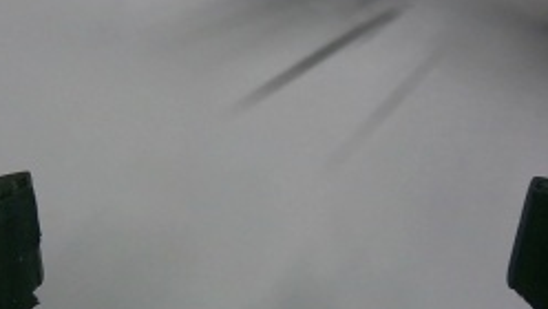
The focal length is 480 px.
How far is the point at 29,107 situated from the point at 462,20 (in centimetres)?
32.7

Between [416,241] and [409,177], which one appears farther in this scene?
[409,177]

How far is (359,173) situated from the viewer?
24.3 cm

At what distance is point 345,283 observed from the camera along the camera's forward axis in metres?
0.195

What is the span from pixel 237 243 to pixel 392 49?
0.199 meters

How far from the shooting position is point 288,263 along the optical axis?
0.194 metres

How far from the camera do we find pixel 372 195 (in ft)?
0.768

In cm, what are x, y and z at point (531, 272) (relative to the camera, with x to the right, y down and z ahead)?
(4.5, 2.1, 8.8)

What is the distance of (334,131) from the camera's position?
0.260 metres

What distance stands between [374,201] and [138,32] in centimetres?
16.3

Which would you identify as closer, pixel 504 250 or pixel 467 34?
pixel 504 250

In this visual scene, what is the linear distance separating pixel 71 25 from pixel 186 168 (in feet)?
0.389

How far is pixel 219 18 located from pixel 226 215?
15.3cm

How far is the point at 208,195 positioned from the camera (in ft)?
0.679

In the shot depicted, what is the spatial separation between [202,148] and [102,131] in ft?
0.153

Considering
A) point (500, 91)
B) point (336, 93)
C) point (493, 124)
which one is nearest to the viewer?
point (336, 93)

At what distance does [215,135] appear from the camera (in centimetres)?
23.3

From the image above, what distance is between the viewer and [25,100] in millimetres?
215

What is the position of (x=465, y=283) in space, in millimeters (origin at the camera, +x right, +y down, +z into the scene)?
(82, 56, 213)

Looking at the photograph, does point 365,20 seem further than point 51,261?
Yes

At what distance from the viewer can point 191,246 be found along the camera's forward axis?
0.614 feet

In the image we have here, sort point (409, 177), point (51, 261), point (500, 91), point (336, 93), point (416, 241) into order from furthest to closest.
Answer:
point (500, 91)
point (336, 93)
point (409, 177)
point (416, 241)
point (51, 261)

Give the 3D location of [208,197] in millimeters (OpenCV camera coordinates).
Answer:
(-29, 19, 206)
